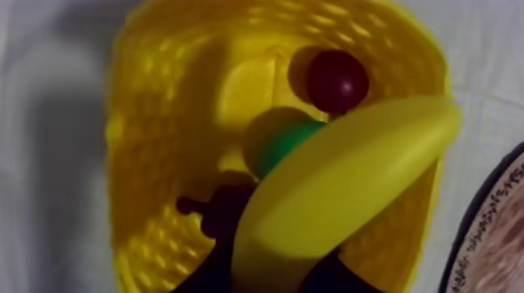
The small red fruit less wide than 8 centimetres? yes
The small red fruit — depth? 19.6 centimetres
